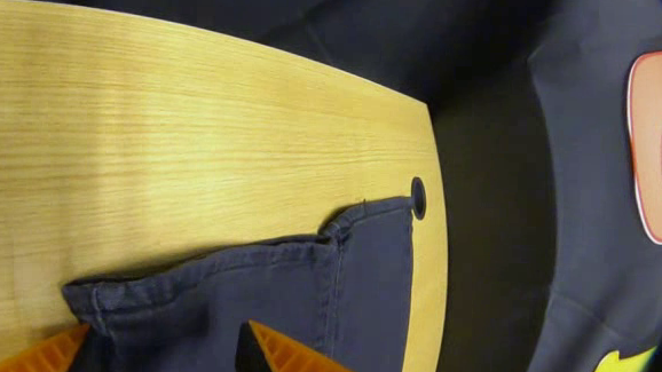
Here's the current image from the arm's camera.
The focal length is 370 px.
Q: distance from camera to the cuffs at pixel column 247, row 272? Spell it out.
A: Nineteen centimetres.
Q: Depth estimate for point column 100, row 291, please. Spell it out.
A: Twelve centimetres.
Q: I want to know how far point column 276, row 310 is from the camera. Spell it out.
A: Twenty-one centimetres.
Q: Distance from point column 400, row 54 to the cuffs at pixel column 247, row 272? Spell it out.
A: Fifty-three centimetres.
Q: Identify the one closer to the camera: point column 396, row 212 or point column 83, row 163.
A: Point column 83, row 163.
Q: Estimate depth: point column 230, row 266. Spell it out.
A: Eighteen centimetres.
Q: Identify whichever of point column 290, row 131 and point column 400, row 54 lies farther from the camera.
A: Point column 400, row 54.
